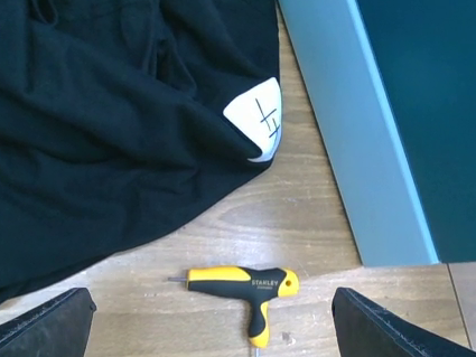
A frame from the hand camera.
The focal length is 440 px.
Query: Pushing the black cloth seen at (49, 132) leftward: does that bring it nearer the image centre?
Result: no
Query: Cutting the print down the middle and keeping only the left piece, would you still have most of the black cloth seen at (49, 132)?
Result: yes
